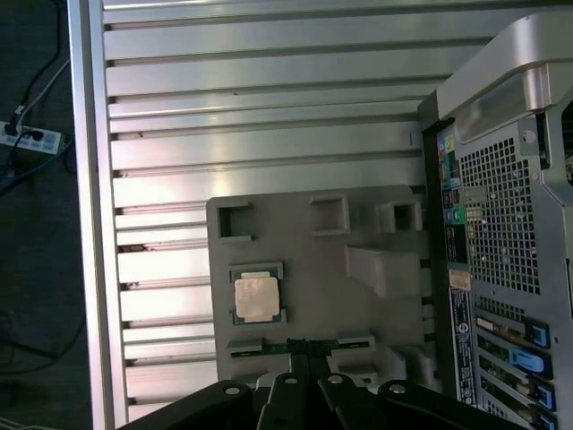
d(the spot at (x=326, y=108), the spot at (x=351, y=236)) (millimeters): 140
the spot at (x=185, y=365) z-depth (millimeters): 369
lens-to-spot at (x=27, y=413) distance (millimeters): 1167
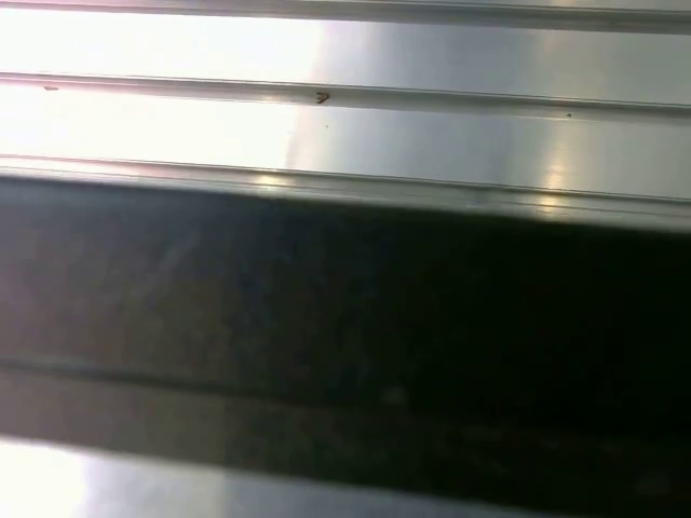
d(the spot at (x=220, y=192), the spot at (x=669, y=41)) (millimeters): 205
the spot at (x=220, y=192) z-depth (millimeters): 191
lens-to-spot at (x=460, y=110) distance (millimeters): 191
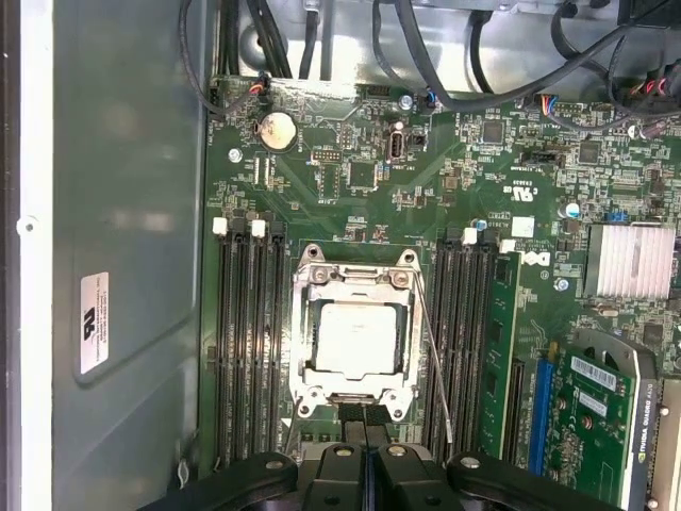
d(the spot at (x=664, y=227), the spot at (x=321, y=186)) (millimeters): 208
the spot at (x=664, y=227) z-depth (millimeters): 252
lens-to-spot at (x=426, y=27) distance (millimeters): 251
